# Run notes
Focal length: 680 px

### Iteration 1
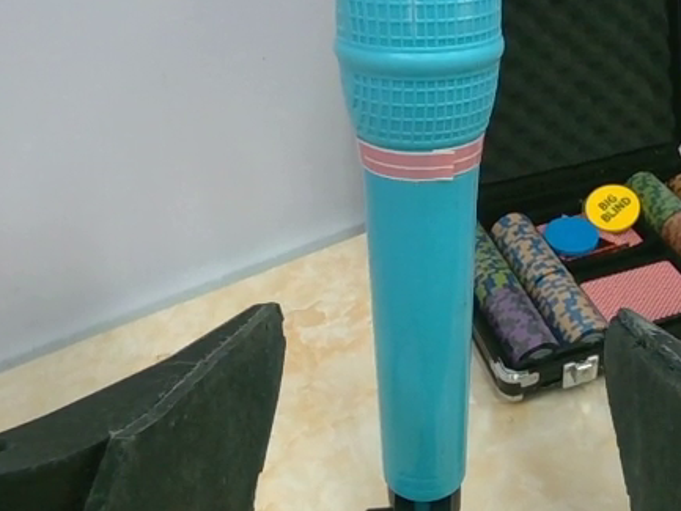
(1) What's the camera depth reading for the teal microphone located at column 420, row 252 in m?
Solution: About 0.195 meters.

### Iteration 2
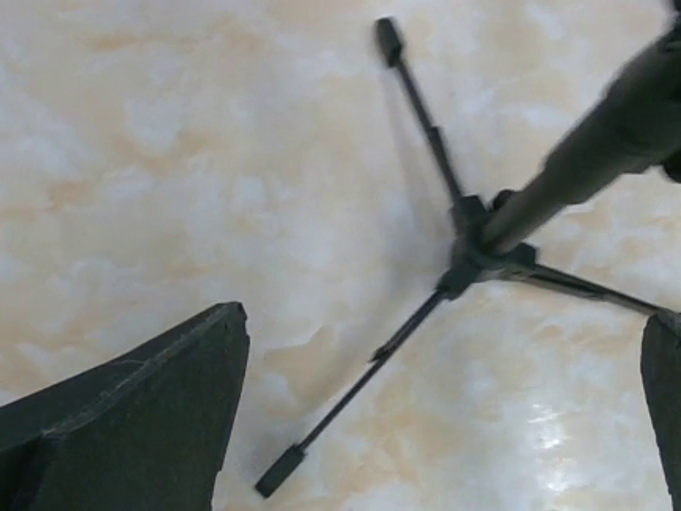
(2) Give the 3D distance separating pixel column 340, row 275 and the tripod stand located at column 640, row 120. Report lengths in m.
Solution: About 0.171 meters.
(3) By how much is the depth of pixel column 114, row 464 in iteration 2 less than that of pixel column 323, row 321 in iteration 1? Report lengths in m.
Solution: 0.504 meters.
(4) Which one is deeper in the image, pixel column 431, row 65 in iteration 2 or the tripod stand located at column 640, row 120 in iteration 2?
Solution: Pixel column 431, row 65 in iteration 2.
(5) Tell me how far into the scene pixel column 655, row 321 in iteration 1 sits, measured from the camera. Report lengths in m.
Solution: About 0.493 meters.
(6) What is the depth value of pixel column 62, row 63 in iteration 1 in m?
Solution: About 0.529 meters.
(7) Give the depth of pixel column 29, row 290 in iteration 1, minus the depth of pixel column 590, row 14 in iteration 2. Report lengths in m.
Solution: 0.268 meters.
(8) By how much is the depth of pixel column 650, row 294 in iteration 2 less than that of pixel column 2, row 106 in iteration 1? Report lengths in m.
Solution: 0.219 meters.
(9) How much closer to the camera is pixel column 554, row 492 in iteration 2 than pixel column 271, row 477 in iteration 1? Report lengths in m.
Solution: 0.207 meters.
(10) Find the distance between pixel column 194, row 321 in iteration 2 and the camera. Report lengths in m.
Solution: About 0.138 meters.
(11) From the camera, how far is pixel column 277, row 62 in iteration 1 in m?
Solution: About 0.596 meters.
